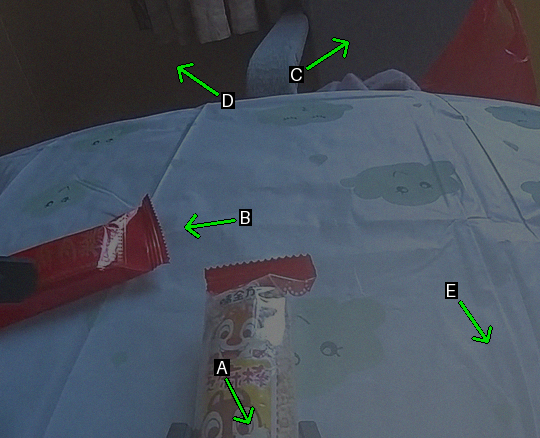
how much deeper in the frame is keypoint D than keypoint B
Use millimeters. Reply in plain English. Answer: Roughly 1040 mm farther from the camera.
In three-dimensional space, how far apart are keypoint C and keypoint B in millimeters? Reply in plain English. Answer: Roughly 802 mm in a straight line.
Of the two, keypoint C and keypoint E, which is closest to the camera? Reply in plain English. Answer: Pretty sure it's keypoint E.
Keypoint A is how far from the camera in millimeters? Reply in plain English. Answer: 94 mm from the camera.
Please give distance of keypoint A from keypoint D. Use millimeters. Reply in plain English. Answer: Around 1315 mm.
